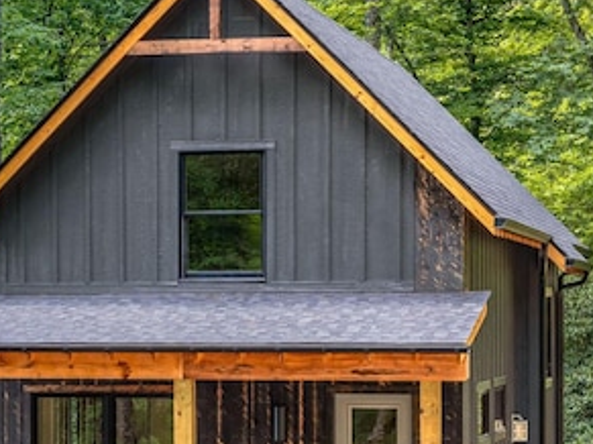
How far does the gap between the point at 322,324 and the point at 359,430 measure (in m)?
1.58

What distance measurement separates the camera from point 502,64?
94.1 ft

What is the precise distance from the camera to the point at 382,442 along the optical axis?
47.6 feet

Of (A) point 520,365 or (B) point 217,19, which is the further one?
(A) point 520,365

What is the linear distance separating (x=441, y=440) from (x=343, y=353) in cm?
126

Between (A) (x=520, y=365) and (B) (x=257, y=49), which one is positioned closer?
(B) (x=257, y=49)

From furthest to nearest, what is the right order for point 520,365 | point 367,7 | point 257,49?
point 367,7 → point 520,365 → point 257,49

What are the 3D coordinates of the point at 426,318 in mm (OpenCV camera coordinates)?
(1173, 876, 13444)

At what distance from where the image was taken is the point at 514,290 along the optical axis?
17.1 metres

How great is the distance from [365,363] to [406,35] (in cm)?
1704

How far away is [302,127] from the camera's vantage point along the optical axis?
1478 centimetres

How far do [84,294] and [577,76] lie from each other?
15.4 metres

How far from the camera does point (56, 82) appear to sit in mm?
25146

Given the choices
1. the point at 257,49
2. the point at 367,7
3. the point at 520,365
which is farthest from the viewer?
the point at 367,7

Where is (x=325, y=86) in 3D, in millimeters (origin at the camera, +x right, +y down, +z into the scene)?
(274, -1329, 14740)

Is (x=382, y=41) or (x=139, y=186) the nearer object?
(x=139, y=186)

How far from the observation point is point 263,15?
48.3 feet

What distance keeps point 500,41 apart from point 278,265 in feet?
49.6

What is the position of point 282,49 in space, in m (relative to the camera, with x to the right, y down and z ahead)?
(-0.14, -1.65, 14.42)

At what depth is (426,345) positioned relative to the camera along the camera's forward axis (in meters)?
12.6

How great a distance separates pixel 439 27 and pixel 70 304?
51.5ft

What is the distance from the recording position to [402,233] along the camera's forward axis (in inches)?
573

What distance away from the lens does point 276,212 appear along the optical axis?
48.5 feet
